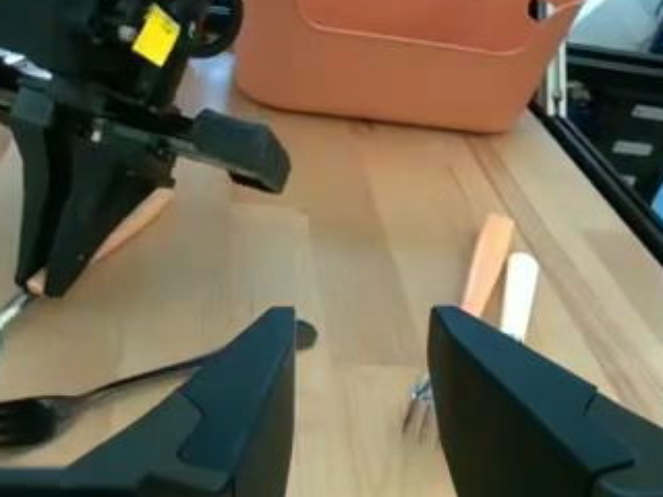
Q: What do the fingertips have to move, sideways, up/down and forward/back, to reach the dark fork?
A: 12.0 cm left, then 10.3 cm down, then 11.1 cm forward
